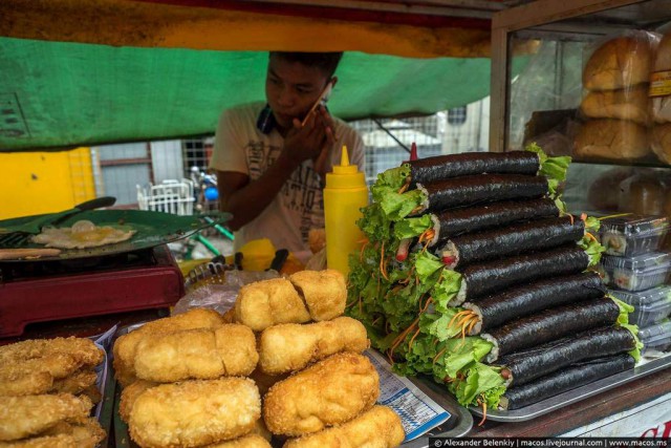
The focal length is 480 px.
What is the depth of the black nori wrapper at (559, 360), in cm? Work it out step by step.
Opposite edges: (502, 374), (631, 334)
Real size ~ 16.4 cm
Apparent size = sqrt((631 - 502)**2 + (374 - 334)**2) = 135 px
Depth = focal length * real size / apparent size = 480 * 16.4 / 135 = 58.3 cm
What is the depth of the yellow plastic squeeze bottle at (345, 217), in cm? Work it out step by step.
Opposite edges: (345, 146), (345, 276)
Real size ~ 19.6 cm
Apparent size = 276 - 146 = 130 px
Depth = focal length * real size / apparent size = 480 * 19.6 / 130 = 72.4 cm
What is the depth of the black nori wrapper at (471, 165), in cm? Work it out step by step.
Opposite edges: (410, 170), (539, 160)
Real size ~ 17.1 cm
Apparent size = sqrt((539 - 410)**2 + (170 - 160)**2) = 129 px
Depth = focal length * real size / apparent size = 480 * 17.1 / 129 = 63.6 cm
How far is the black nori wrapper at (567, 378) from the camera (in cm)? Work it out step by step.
Opposite edges: (499, 405), (633, 357)
Real size ~ 17.2 cm
Apparent size = sqrt((633 - 499)**2 + (405 - 357)**2) = 142 px
Depth = focal length * real size / apparent size = 480 * 17.2 / 142 = 58.1 cm
